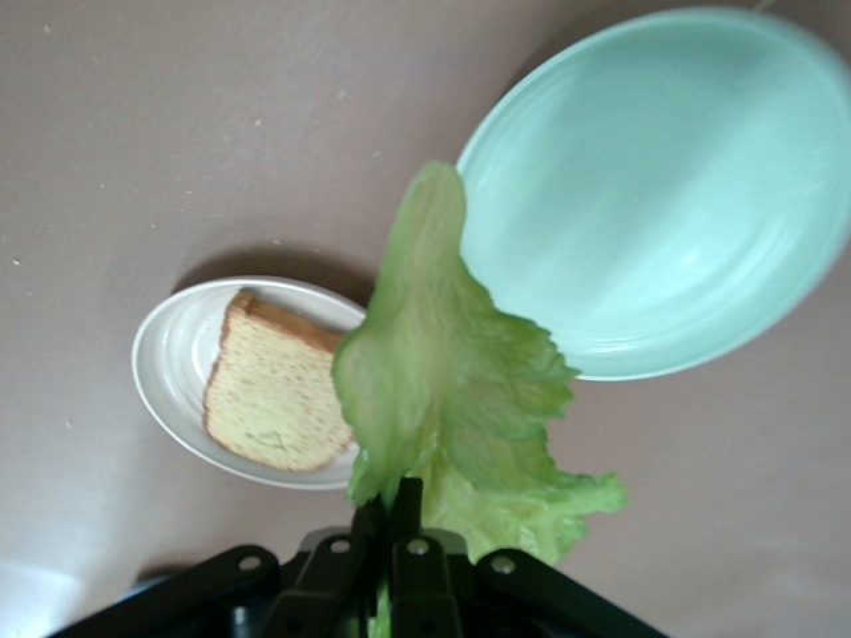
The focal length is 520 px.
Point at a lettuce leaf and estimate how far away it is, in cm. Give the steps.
Pixel: (446, 400)
Endpoints: (359, 442), (545, 331)
Size in the image = sqrt((545 - 359)**2 + (442 - 331)**2) = 217 px
Physical size ~ 6.0 cm
Distance = focal length * physical size / size in the image = 520 * 6.0 / 217 = 14.4 cm
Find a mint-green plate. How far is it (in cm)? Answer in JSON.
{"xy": [665, 200], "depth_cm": 26.8}
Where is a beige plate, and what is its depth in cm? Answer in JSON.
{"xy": [166, 359], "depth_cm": 34.5}
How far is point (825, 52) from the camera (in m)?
0.226
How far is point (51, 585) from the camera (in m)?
0.623
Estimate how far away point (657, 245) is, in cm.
28.5
